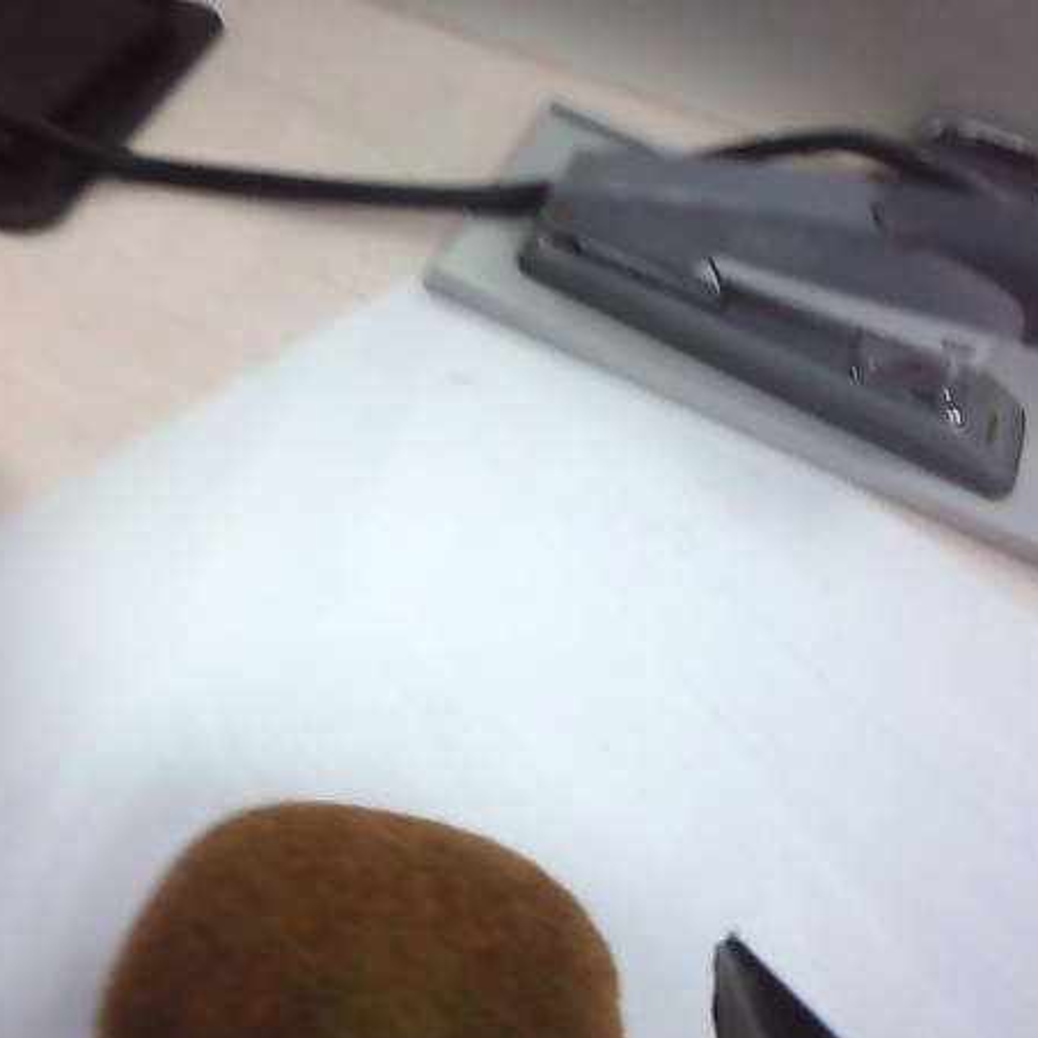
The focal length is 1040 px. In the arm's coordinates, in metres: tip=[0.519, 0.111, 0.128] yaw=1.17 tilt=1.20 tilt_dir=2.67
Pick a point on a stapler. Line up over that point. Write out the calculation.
Stapler: at (803, 301)
Spot straight below the gripper: (281, 1026)
Error right in the image ≈ 0.112 m
Error up in the image ≈ 0.174 m
Image right, in the arm's axes = (cos(yaw), sin(yaw)) = (cos(1.17), sin(1.17)) = (0.390, 0.921)
Image up, in the arm's axes = (-sin(yaw), cos(yaw)) = (-0.921, 0.390)
Move = error right · image right + error up · image up = 0.112 · (0.390, 0.921) + 0.174 · (-0.921, 0.390) = (-0.117, 0.171) m
New position = tip + move = (0.519, 0.111) + (-0.117, 0.171) = (0.402, 0.282) m
Length of the move = √((-0.117)² + 0.171²) = 0.207 m
Already lined up (within 0.02 m)? 0.207 ≥ 0.02, so no
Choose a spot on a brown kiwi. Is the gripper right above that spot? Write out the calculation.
Brown kiwi: at (363, 965)
Spot straight below the gripper: (281, 1026)
Error right in the image ≈ 0.008 m
Error up in the image ≈ 0.007 m
Image right, in the arm's axes = (cos(yaw), sin(yaw)) = (cos(1.17), sin(1.17)) = (0.390, 0.921)
Image up, in the arm's axes = (-sin(yaw), cos(yaw)) = (-0.921, 0.390)
Move = error right · image right + error up · image up = 0.008 · (0.390, 0.921) + 0.007 · (-0.921, 0.390) = (-0.003, 0.010) m
New position = tip + move = (0.519, 0.111) + (-0.003, 0.010) = (0.516, 0.121) m
Length of the move = √((-0.003)² + 0.010²) = 0.010 m
Lined up (within 0.02 m)? 0.010 < 0.02, so yes
